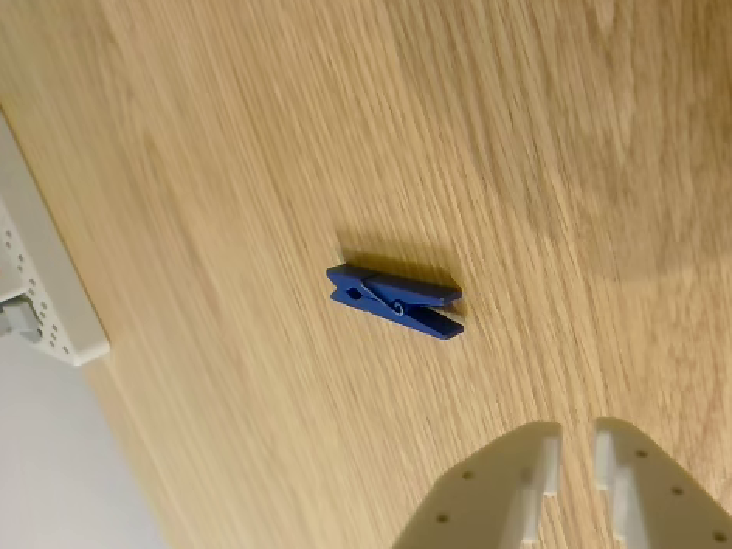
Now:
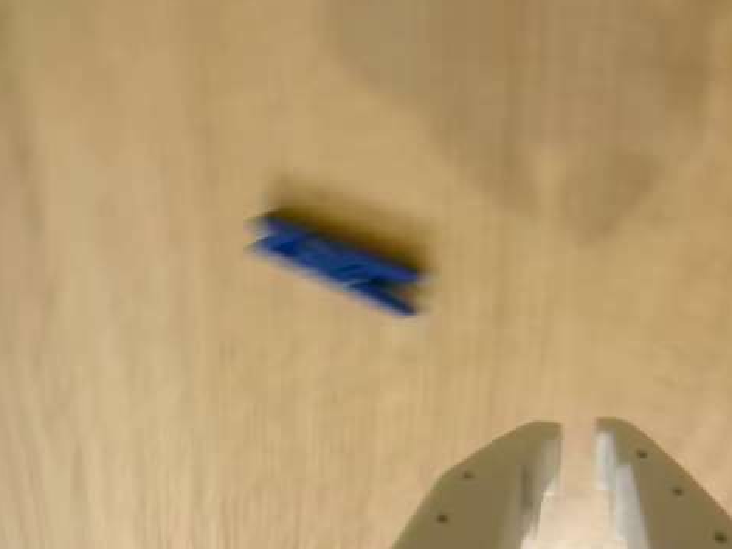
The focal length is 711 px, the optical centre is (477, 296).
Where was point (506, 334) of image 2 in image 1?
[535, 345]
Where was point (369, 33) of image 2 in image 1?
[355, 86]
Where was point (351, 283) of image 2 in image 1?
[401, 315]
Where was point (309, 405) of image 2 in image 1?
[413, 429]
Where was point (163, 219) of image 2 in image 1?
[271, 278]
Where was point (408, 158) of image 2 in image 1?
[416, 193]
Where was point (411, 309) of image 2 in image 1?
[457, 332]
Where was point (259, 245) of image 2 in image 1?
[333, 291]
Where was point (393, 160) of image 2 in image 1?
[406, 197]
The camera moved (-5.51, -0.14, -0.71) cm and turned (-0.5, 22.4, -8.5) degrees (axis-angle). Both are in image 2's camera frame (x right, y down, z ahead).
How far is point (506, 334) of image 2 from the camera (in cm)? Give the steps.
Same point in image 1: (535, 345)
Lens distortion: small
Corrected for the turn = (535, 345) rotated by (0.5, -22.4, 8.5) degrees = (243, 328)
Parallax in x = 243 - 506 = -263 px
Pixels from centre = 243 - 477 = -234 px
Depth = (focal length * move right - pixels from centre * move ahead) / parallax = (711 * (-5.51) - (-234) * (-0.71)) / (-263) = (-3917.61 - 166.14) / (-263) = -4083.75 / (-263) = 15.5 cm
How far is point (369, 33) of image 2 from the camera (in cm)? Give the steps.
Same point in image 1: (355, 86)
Lens distortion: too large to triangulate
Depth ~ 14.2 cm
